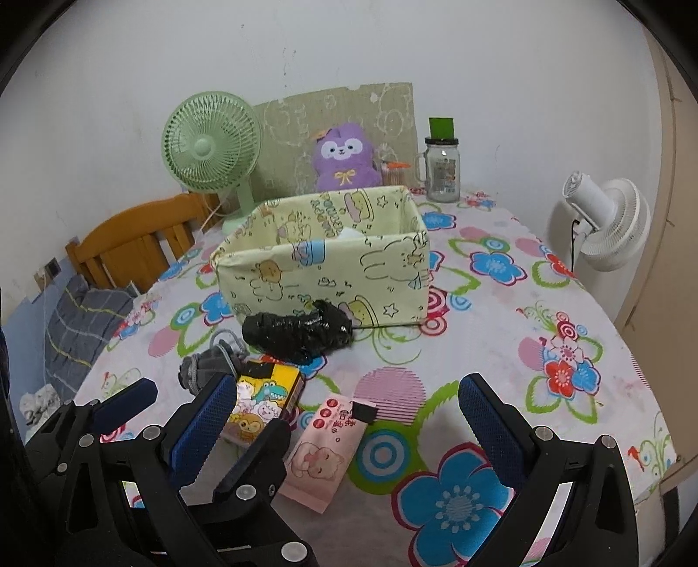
1. Please tell me the depth of the surface at 259,83 as seen from the camera. I need it in cm. Use a full sentence.
The surface at 259,83 sits 49.0 cm from the camera.
2. Please tell me the depth of the surface at 384,479 as seen from the camera. I need it in cm. Use a full sentence.
The surface at 384,479 sits 15.0 cm from the camera.
3. Please tell me the depth of the surface at 518,393 as seen from the camera. I need it in cm. Use a full sentence.
The surface at 518,393 sits 17.9 cm from the camera.
4. Please tell me the depth of the surface at 555,302 as seen from the camera. I need it in cm. Use a full sentence.
The surface at 555,302 sits 24.9 cm from the camera.
5. Please tell me the depth of the surface at 533,251 as seen from the camera. I need it in cm. Use a full sentence.
The surface at 533,251 sits 34.0 cm from the camera.
6. Please tell me the depth of the surface at 196,189 as seen from the camera. I need it in cm. Use a full sentence.
The surface at 196,189 sits 47.2 cm from the camera.
